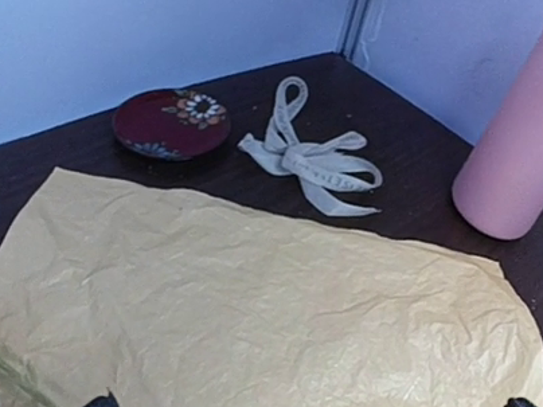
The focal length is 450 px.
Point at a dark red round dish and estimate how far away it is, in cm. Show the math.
Position in the image: (174, 122)
Endpoints: (113, 125), (230, 125)
Size in pixels = 230 - 113 = 117 px
True size ≈ 15.3 cm
Distance = focal length · true size / size in pixels = 450 · 15.3 / 117 = 58.8 cm
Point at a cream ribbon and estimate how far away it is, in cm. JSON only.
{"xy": [323, 169], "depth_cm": 52.8}
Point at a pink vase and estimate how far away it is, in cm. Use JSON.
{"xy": [514, 169], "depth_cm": 48.4}
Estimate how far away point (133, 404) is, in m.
0.314
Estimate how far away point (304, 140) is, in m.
0.620
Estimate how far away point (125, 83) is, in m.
0.593
